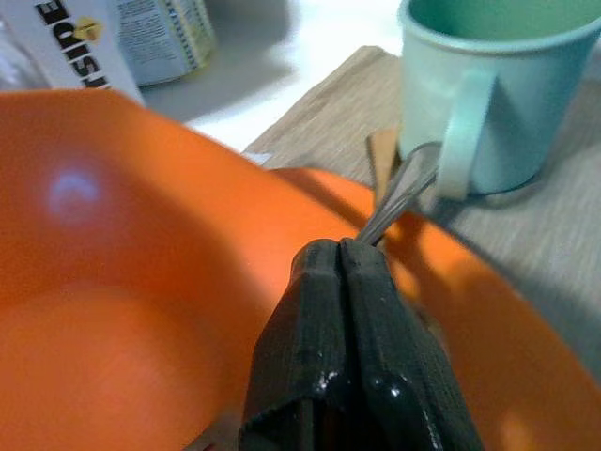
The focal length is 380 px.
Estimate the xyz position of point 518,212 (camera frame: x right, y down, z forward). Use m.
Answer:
(0.102, -0.006, 0.181)

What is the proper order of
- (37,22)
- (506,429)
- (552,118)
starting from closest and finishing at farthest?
(506,429), (552,118), (37,22)

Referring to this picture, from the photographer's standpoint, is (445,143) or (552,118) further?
(552,118)

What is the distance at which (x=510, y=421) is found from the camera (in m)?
0.119

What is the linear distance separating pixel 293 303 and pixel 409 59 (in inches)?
5.33

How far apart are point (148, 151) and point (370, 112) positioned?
0.485ft

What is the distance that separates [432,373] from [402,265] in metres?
0.098

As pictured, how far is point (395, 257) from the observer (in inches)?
6.18

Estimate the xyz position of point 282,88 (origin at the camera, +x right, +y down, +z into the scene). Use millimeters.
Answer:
(-17, -106, 296)

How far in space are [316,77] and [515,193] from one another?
0.176 metres

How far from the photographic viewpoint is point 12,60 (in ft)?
0.714

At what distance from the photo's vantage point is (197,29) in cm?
33.2

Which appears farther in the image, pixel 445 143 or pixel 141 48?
pixel 141 48

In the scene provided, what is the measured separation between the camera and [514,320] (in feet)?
0.444

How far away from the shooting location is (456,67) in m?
0.148

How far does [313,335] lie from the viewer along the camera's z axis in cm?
6.0

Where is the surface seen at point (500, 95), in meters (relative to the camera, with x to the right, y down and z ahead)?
(0.078, -0.052, 0.151)

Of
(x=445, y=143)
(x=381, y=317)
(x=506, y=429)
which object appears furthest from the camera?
(x=445, y=143)

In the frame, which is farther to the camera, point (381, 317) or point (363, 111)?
point (363, 111)

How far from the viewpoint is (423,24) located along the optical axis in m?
0.183

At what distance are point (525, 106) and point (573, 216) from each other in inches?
2.33

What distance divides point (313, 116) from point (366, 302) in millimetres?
210

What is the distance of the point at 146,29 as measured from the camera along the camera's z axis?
29.7 centimetres
